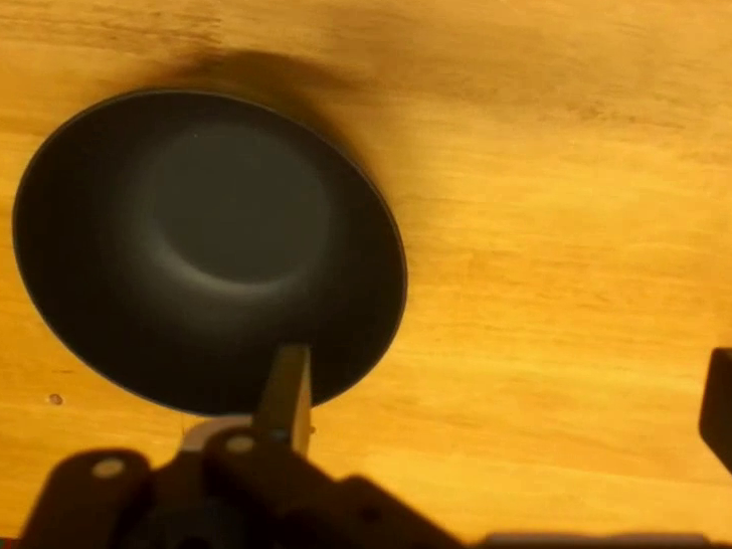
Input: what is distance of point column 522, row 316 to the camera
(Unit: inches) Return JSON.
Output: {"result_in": 15.9}
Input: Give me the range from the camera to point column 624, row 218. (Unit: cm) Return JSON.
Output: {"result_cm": 36.8}
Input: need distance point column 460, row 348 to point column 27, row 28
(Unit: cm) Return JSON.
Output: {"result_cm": 27.0}
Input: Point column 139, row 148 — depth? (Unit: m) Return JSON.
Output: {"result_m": 0.356}
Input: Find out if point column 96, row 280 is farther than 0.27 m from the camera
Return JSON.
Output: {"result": true}
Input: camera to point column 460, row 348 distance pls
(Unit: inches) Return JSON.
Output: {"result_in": 16.6}
